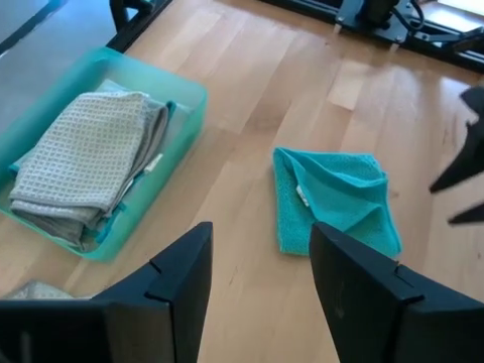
Operator: Which side of the small white tag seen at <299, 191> are the gripper jaws on in the image, right or left? Format: JSON
Robot: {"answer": "left"}
Operator: Does the gripper overshoot the teal towel seen at <340, 179> with its fingertips when it advances 120 mm in its pointing direction? Format: JSON
Robot: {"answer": false}
Operator: Horizontally in the image, which side of the teal towel seen at <340, 179> is the gripper on? Format: JSON
Robot: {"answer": "left"}
